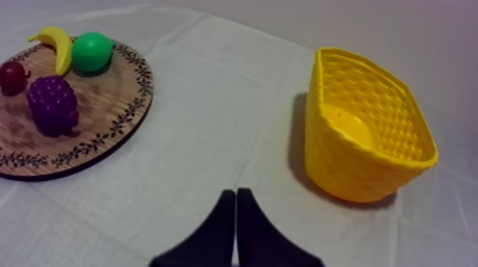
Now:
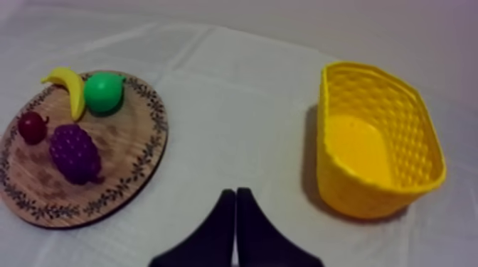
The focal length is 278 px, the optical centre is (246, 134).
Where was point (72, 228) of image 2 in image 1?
[36, 179]
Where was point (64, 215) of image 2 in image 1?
[30, 164]
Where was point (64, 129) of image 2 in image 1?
[46, 78]
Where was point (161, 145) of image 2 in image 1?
[144, 106]
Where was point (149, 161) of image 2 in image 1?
[129, 120]
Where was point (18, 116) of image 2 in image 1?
[0, 66]
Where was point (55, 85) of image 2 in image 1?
[42, 44]
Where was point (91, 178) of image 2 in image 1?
[65, 131]
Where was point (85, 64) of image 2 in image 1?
[74, 30]
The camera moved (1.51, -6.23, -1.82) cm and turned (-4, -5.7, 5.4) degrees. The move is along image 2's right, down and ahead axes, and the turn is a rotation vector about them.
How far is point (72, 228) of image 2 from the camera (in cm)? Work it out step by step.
In image 1: (36, 179)
Lens distortion: too large to triangulate
Depth ~ 27.6 cm
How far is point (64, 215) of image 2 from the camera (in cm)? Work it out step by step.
In image 1: (30, 164)
Lens distortion: too large to triangulate
Depth ~ 27.5 cm
